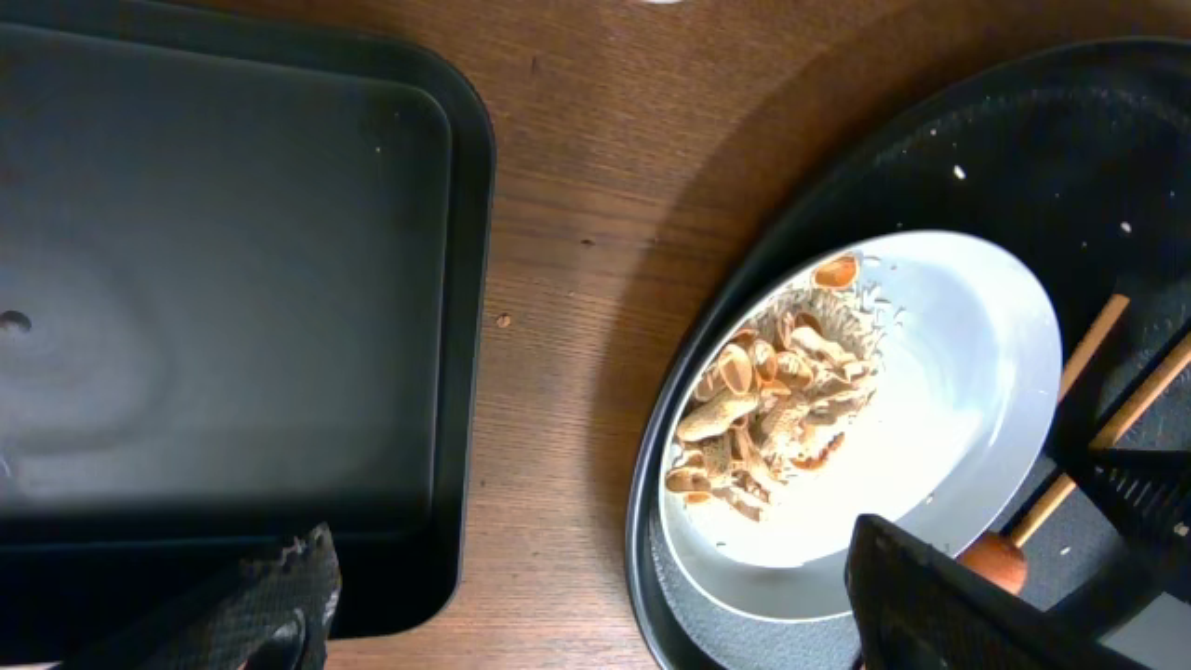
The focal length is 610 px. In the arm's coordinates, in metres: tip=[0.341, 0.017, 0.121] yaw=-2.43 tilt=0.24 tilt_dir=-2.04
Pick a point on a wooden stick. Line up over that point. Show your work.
Wooden stick: pixel (1160, 375)
Where the gripper would land: (515, 302)
Error right in the picture ≈ 0.319 m
Error up in the picture ≈ -0.057 m
Picture right, in the arm's axes = (cos(yaw), sin(yaw)) = (cos(-2.43), sin(-2.43)) = (-0.757, -0.653)
Picture up, in the arm's axes = (-sin(yaw), cos(yaw)) = (0.653, -0.757)
Move = error right × picture right + error up × picture up = 0.319 × (-0.757, -0.653) + (-0.057) × (0.653, -0.757) = (-0.279, -0.165) m
New position = tip + move = (0.341, 0.017) + (-0.279, -0.165) = (0.062, -0.148) m
Length of the move = √((-0.279)² + (-0.165)²) = 0.324 m
Already lined up (within 0.02 m)? 0.324 ≥ 0.02, so no
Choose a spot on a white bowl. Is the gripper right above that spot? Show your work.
White bowl: pixel (933, 462)
Where the gripper would land: (515, 302)
Error right in the picture ≈ 0.196 m
Error up in the picture ≈ -0.093 m
Picture right, in the arm's axes = (cos(yaw), sin(yaw)) = (cos(-2.43), sin(-2.43)) = (-0.757, -0.653)
Picture up, in the arm's axes = (-sin(yaw), cos(yaw)) = (0.653, -0.757)
Move = error right × picture right + error up × picture up = 0.196 × (-0.757, -0.653) + (-0.093) × (0.653, -0.757) = (-0.209, -0.058) m
New position = tip + move = (0.341, 0.017) + (-0.209, -0.058) = (0.132, -0.041) m
Length of the move = √((-0.209)² + (-0.058)²) = 0.217 m
Lined up (within 0.02 m)? 0.217 ≥ 0.02, so no
